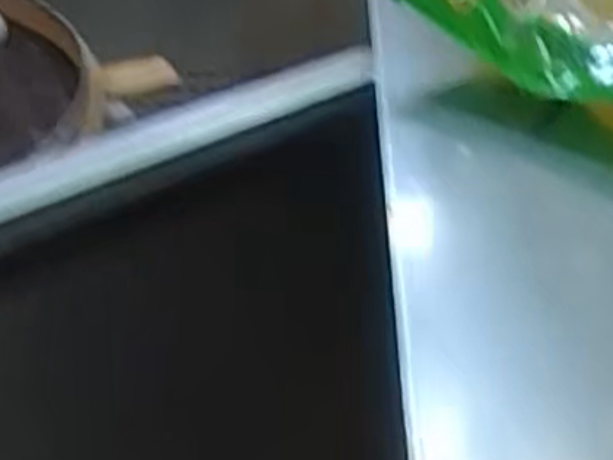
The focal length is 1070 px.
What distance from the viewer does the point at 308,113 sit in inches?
30.31

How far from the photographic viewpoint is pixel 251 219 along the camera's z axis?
0.73m

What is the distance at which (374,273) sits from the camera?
753 mm

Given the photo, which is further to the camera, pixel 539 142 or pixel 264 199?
pixel 264 199

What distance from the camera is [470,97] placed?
628 mm

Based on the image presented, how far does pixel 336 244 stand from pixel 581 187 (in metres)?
0.18

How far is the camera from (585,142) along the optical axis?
61.8 centimetres

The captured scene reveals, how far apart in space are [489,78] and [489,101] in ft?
0.05

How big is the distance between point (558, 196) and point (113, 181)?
0.934ft

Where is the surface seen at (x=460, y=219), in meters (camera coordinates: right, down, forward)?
(0.102, -0.007, 0.700)

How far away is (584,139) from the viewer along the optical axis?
61.7 centimetres

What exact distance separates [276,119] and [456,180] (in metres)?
0.16

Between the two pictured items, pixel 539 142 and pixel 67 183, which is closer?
pixel 539 142

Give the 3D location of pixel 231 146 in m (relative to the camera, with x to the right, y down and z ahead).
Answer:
(-0.050, -0.058, 0.755)

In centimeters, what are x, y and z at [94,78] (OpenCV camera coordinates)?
(-18.0, -13.3, 96.0)

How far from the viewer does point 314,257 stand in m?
0.74

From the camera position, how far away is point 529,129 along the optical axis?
2.045 ft

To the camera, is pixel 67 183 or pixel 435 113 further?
pixel 67 183

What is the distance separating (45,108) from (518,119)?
0.49 metres

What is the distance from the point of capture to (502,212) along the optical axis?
2.250ft

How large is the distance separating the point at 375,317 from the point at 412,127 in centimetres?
19.5
